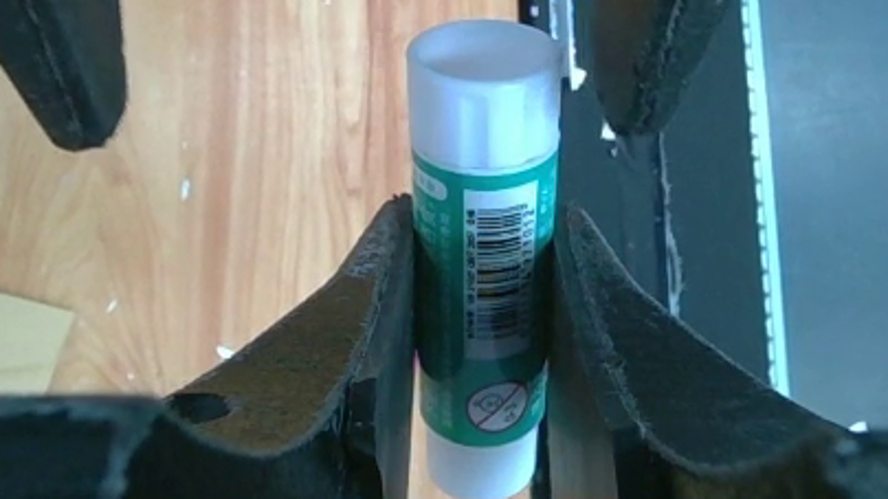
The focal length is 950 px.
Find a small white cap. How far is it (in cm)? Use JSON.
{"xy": [482, 473], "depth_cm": 14.2}
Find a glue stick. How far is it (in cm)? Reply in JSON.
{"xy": [482, 62], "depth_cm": 11.5}
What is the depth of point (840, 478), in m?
0.037
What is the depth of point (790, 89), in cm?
47.7
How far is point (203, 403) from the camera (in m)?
0.073
